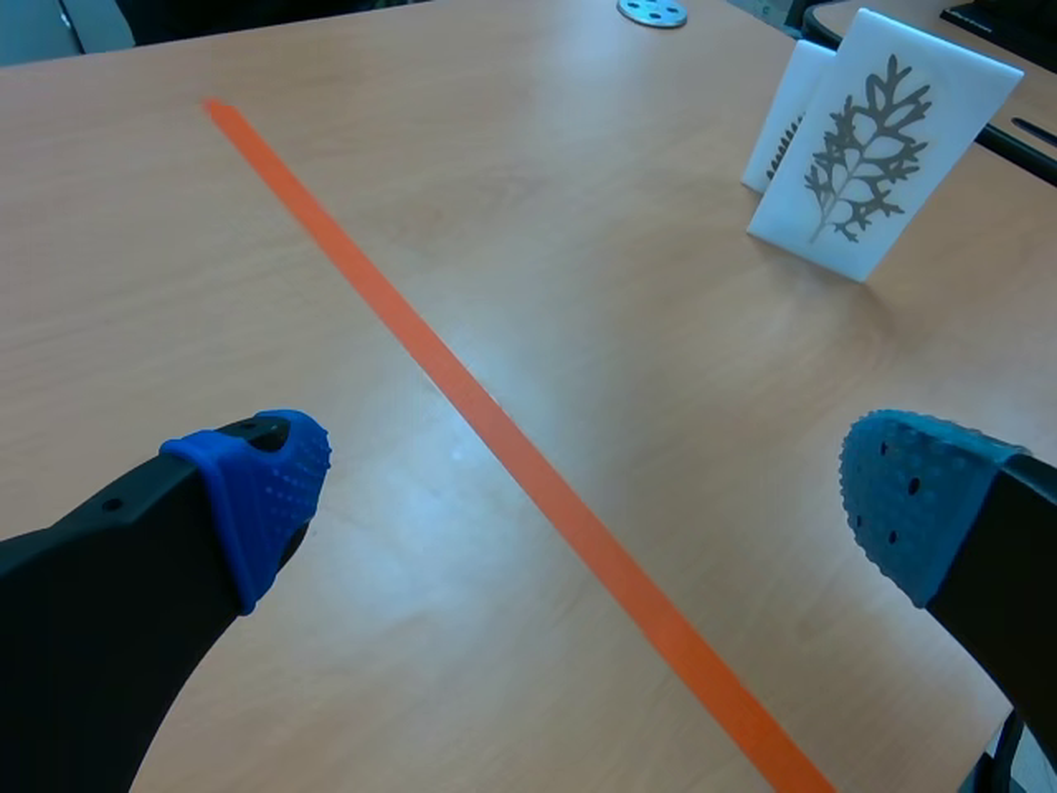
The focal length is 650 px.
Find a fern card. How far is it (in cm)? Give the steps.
Position in the image: (904, 99)
Edges: (823, 264), (942, 39)
Span in pixels = √((942 - 823)² + (264 - 39)²) = 255 px
Physical span ≈ 14.2 cm
Distance = focal length × physical span / span in pixels = 650 × 14.2 / 255 = 36.2 cm
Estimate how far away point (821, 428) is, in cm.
35.0
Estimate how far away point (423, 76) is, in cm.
49.3
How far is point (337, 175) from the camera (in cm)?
41.7
